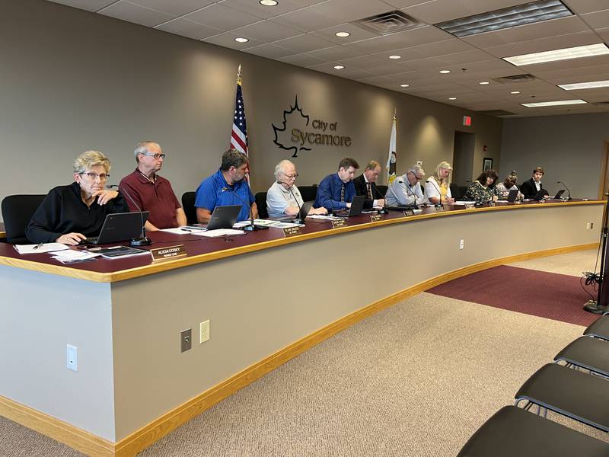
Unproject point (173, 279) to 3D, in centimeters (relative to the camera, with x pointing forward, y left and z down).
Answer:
(210, 61, 24)

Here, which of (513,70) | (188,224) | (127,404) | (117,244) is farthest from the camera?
(513,70)

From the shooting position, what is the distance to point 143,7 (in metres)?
4.21

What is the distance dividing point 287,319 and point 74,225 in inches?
54.7

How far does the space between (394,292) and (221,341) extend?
226 centimetres

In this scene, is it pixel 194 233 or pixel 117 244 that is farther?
pixel 194 233

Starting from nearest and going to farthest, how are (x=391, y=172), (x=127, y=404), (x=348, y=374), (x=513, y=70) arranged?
(x=127, y=404) < (x=348, y=374) < (x=513, y=70) < (x=391, y=172)

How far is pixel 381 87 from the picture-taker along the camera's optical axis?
823 centimetres

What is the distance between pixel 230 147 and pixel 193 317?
389cm

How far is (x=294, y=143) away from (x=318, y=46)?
1.55m

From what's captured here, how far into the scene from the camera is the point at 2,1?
377 centimetres

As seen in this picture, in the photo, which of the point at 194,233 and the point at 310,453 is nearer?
the point at 310,453

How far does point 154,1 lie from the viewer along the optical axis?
4.03m

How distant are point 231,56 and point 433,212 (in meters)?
3.19

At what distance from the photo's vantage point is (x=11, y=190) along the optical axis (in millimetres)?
4059

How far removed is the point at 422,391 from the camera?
262cm

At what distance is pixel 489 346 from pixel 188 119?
4.03 meters

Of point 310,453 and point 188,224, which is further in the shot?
point 188,224

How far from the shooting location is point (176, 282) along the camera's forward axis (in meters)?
2.12

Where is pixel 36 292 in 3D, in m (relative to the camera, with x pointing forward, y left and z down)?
(2.01, 1.20, 0.29)

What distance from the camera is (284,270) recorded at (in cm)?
287

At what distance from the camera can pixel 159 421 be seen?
211 centimetres

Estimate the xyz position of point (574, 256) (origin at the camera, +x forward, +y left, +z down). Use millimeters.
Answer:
(7105, -4280, 441)
